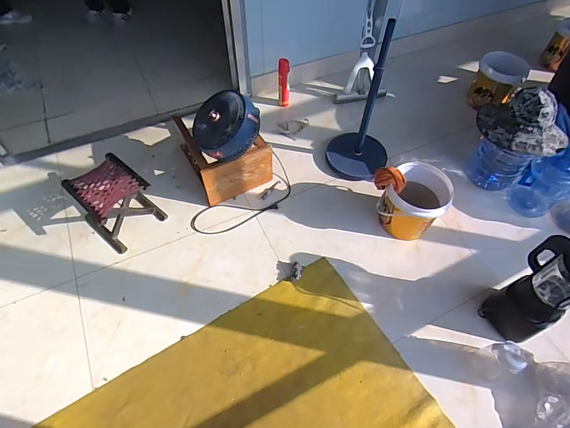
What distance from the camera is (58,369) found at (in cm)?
112.7

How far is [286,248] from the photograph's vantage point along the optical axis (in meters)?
1.424

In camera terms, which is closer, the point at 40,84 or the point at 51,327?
the point at 51,327

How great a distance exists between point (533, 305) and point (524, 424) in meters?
0.369

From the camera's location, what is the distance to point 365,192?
5.330 ft

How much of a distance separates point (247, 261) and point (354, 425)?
67.2 centimetres

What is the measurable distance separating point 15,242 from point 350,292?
4.299ft

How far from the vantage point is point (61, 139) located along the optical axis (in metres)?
1.640

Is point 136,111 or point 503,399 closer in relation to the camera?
point 503,399

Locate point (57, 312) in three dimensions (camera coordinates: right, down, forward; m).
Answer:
(-0.808, 0.348, 1.217)

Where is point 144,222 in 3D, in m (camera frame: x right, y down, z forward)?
(-0.580, 0.035, 1.414)

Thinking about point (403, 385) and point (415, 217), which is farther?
point (415, 217)

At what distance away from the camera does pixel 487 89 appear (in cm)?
192.8

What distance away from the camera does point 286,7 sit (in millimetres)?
1648

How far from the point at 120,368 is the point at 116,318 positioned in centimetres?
16.4

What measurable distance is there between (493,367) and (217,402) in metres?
0.927

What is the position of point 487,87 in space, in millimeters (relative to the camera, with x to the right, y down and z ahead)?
(1170, -729, 1934)

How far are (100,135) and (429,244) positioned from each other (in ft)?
5.392

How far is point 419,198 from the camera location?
5.080 feet

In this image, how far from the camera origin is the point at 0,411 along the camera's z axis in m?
1.060

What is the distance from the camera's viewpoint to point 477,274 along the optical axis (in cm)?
137.4
